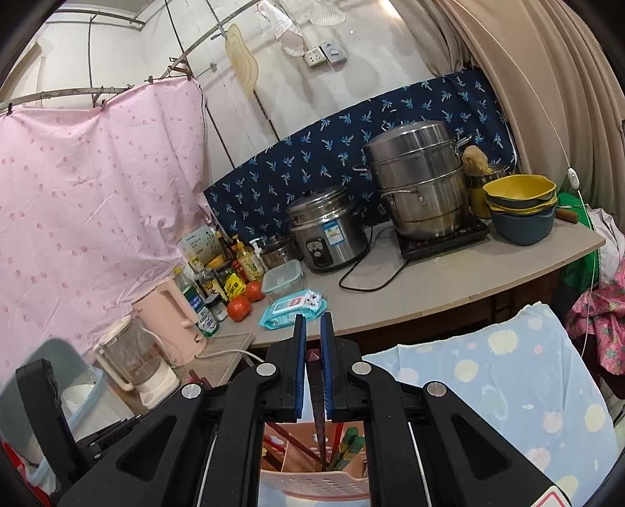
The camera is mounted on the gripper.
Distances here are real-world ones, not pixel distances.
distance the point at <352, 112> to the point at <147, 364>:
113.4 centimeters
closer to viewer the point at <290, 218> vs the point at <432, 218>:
The point at <432, 218>
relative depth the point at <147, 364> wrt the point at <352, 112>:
-27.4 centimeters
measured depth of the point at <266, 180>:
103.6 centimeters
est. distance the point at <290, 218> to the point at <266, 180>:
32.4 centimeters
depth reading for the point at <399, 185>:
59.6 centimeters
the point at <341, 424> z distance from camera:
20.4 centimeters
